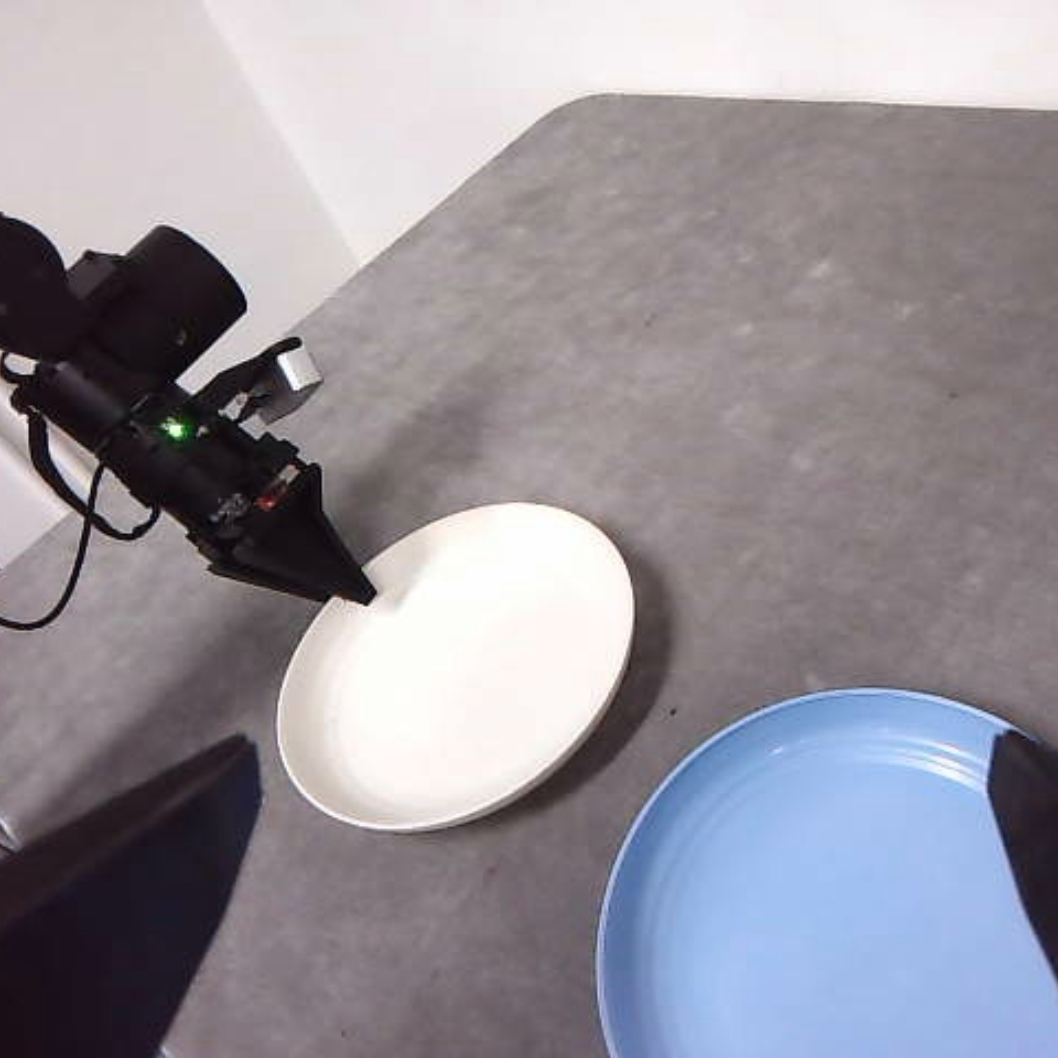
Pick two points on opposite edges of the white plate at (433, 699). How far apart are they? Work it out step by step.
Physical size: about 19.5 cm
Edges: (321, 807), (598, 529)
Size in the image = sqrt((598 - 321)^2 + (807 - 529)^2) = 392 px
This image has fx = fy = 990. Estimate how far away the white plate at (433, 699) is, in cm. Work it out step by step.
Depth = focal length * physical size / size in the image = 990 * 19.5 / 392 = 49.2 cm
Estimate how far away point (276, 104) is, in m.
1.367
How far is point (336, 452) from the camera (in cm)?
70.9
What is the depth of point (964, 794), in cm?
39.6
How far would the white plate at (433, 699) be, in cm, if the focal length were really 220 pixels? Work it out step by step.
Depth = focal length * physical size / size in the image = 220 * 19.5 / 392 = 10.9 cm
